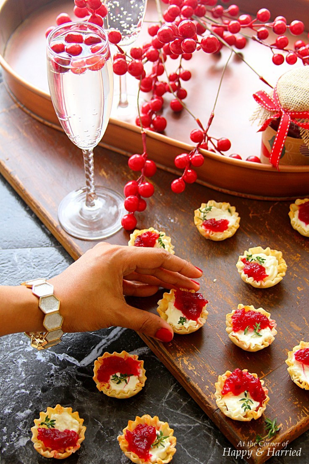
The camera sees the red berry cluster seen at (138,186) at a depth of 77 centimeters.
Seen from the camera, the phyllo tart shell seen at (49,450) lies at a depth of 62 centimeters.
In the depth comparison of the spot at pixel (174,219) and the champagne flute seen at (84,122), the closer one is the champagne flute seen at (84,122).
From the lens, the spot at pixel (221,123) is about 84 centimeters away.
Seen from the camera, the spot at pixel (239,255) lies at a depth of 74 centimeters.
Looking through the camera, the spot at pixel (53,44) is about 66 centimeters away.
